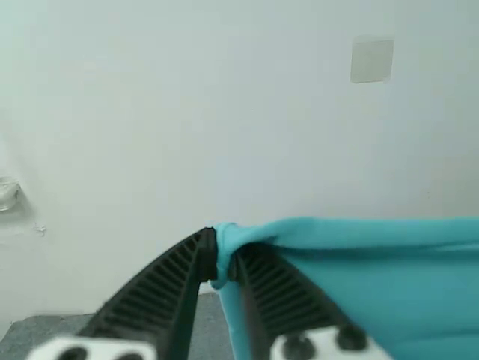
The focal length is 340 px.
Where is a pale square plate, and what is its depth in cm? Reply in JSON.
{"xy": [372, 58], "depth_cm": 48.0}
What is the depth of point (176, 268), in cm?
10.6
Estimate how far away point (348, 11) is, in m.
0.46
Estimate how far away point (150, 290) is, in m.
0.10
